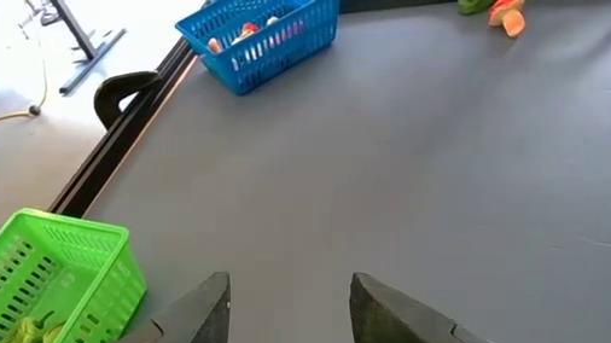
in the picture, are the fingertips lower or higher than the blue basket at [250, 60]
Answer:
lower
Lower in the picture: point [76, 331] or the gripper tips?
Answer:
point [76, 331]
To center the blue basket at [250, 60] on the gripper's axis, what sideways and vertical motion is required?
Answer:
0.7 inches to the left, then 2.9 inches up
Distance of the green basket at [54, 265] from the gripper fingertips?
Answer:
10.6 inches
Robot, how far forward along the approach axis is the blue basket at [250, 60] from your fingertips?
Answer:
12.4 inches
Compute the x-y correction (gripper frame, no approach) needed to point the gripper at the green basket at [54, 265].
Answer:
6.9 inches to the left, then 3.3 inches down
